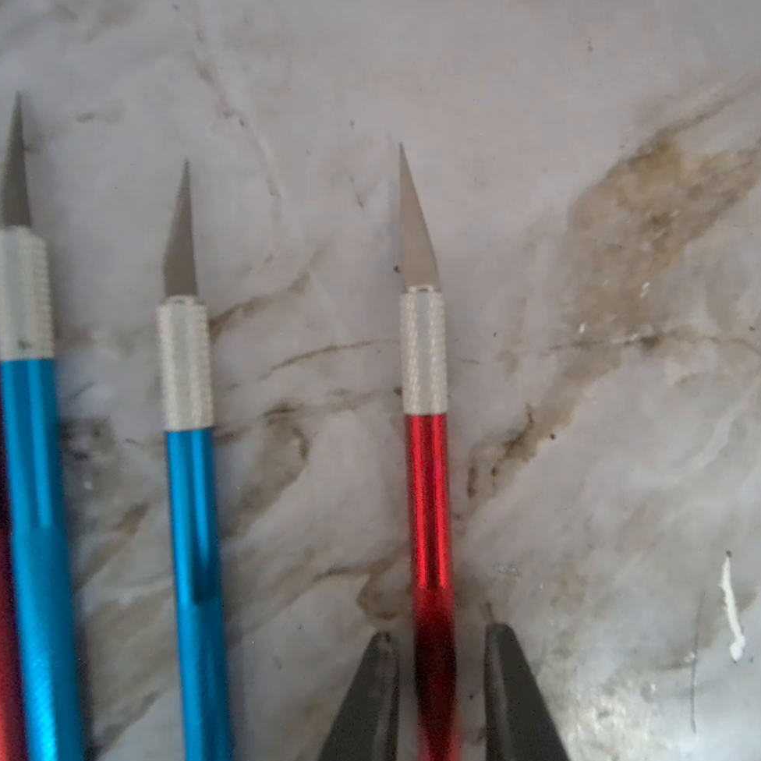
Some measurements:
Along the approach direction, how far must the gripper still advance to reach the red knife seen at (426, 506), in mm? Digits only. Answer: 11
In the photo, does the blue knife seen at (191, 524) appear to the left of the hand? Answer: Yes.
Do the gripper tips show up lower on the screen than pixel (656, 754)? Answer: No.
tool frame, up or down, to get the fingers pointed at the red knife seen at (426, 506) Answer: up
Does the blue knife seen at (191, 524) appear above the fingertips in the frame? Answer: Yes.
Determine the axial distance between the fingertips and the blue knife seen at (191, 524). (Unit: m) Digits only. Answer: 0.006
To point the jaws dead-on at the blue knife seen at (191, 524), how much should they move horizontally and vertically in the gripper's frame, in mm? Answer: left by 42 and up by 24
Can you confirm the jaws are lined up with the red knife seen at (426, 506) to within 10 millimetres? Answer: No.
